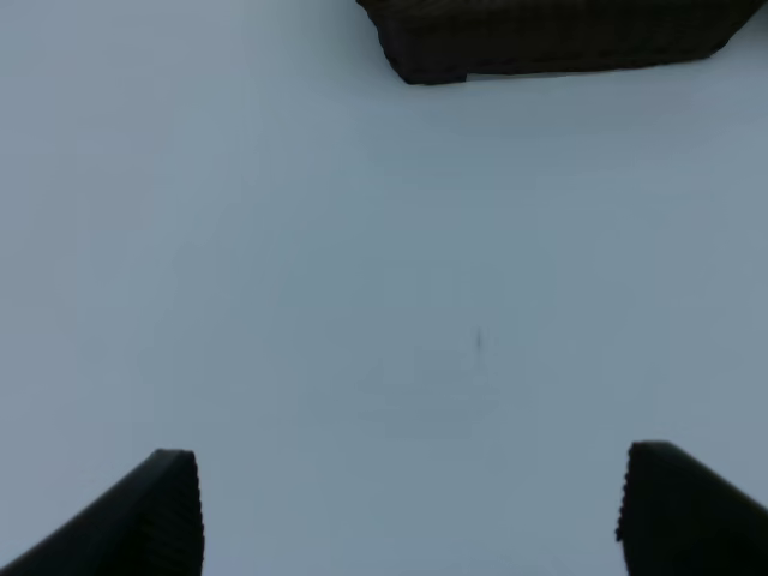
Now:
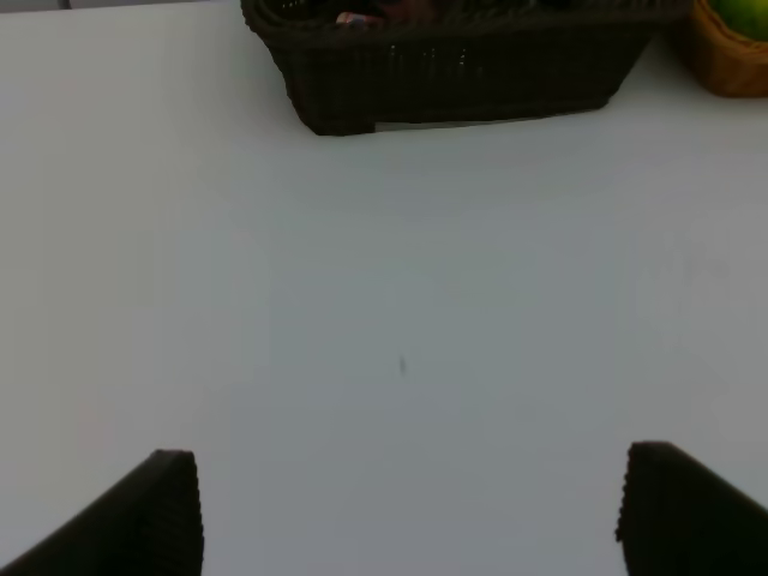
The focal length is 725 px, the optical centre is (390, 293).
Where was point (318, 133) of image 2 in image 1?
[408, 82]
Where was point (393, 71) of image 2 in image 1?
[490, 30]
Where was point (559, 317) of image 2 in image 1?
[638, 297]
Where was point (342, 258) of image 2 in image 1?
[429, 224]
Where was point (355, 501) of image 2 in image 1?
[433, 467]
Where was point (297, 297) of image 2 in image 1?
[384, 263]
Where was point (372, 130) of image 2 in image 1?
[465, 79]
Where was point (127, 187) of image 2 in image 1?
[225, 139]
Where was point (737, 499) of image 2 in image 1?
on the gripper
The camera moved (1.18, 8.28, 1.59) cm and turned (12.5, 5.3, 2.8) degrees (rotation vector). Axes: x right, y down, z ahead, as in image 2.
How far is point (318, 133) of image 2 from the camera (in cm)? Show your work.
In image 1: (408, 82)
Lens distortion: small
With the camera's turn undone = (408, 82) rotated by (-12.5, -5.3, -2.8) degrees = (335, 247)
Disparity in y = 247 − 133 = 114 px
Pixels from centre = 247 − 293 = -46 px
Depth = (focal length × move down − pixels from centre × move ahead) ÷ disparity = (725 × 8.28 − (-46) × 1.59) ÷ 114 = (6003 − (-73.14)) ÷ 114 = 6076.14 ÷ 114 = 53.3 cm
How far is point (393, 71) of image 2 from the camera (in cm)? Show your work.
In image 1: (490, 30)
Lens distortion: small
With the camera's turn undone = (490, 30) rotated by (-12.5, -5.3, -2.8) degrees = (410, 197)
Disparity in y = 197 − 71 = 126 px
Pixels from centre = 197 − 293 = -96 px
Depth = (focal length × move down − pixels from centre × move ahead) ÷ disparity = (725 × 8.28 − (-96) × 1.59) ÷ 126 = (6003 − (-152.64)) ÷ 126 = 6155.64 ÷ 126 = 48.9 cm
